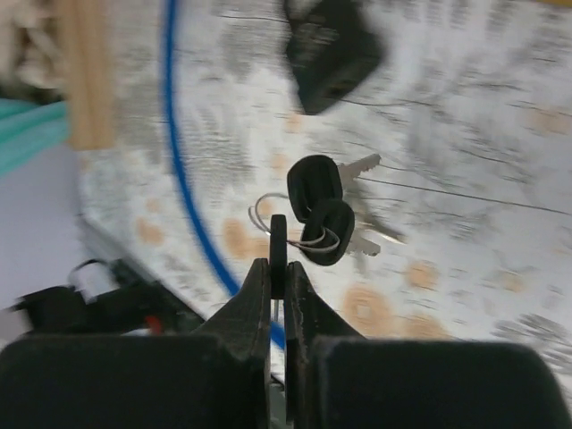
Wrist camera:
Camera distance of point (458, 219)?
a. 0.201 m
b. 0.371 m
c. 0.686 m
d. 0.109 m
a.

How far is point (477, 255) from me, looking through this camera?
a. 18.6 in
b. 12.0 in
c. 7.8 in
c.

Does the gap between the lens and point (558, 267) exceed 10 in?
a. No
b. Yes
a.

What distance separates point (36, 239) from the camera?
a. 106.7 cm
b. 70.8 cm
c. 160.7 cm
b.

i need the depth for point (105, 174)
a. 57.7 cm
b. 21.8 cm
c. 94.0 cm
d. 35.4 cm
a.

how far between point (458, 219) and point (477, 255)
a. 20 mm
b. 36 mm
a.

